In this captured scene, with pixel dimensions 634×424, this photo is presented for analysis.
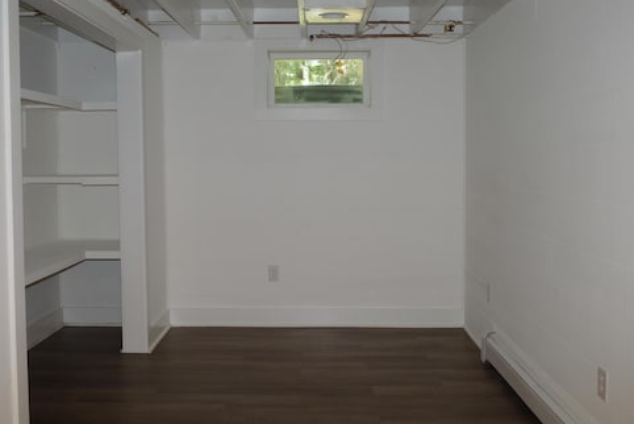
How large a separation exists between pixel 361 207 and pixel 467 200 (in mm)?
811

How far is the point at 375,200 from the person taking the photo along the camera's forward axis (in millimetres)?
4586

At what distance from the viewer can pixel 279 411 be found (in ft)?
10.2

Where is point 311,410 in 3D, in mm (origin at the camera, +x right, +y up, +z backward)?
(-33, -1050, -3140)

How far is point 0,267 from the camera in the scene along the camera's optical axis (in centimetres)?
218

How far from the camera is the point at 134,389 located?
3.39 metres

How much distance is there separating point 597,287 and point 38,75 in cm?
388

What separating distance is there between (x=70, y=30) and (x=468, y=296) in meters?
3.46

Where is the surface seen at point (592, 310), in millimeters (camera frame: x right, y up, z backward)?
(1171, -416, -2546)

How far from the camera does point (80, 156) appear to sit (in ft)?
14.9

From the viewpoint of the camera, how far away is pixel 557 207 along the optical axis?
113 inches

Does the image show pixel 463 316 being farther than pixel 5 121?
Yes

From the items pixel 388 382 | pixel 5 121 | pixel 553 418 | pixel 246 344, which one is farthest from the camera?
pixel 246 344

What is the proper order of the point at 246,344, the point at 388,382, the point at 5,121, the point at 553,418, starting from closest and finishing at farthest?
the point at 5,121 → the point at 553,418 → the point at 388,382 → the point at 246,344

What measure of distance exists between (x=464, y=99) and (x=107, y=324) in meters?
3.34

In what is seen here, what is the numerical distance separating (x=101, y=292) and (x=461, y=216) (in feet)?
9.56

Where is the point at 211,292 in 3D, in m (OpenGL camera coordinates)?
(-0.84, -0.64, -4.63)

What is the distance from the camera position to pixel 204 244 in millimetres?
4597

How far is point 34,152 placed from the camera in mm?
4207

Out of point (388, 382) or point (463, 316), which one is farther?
point (463, 316)

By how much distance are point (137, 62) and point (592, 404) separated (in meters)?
3.27

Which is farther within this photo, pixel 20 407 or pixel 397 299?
pixel 397 299

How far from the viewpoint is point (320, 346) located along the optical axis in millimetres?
4147
